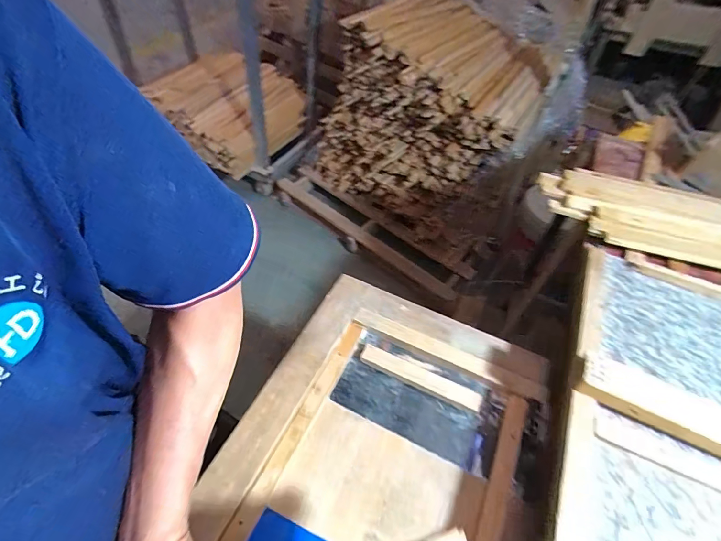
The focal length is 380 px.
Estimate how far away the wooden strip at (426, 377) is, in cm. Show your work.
Endpoints: (362, 350), (479, 405)
Physical size: about 22.0 cm
Size in the image = sqrt((479 - 362)^2 + (405 - 350)^2) = 129 px
Depth = focal length * physical size / size in the image = 380 * 22.0 / 129 = 64.8 cm
